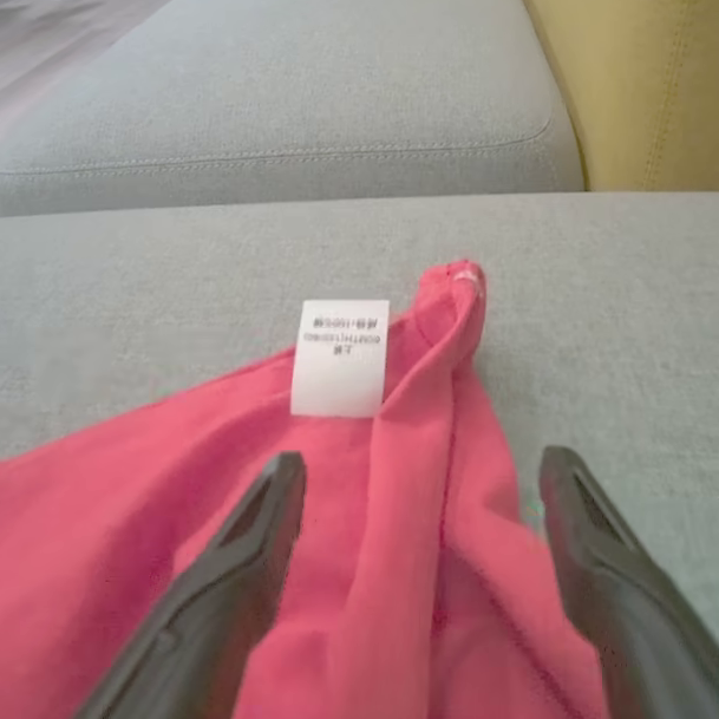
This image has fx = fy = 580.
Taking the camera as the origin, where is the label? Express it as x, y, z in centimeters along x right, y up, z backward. (-2.0, 1.8, -16.1)
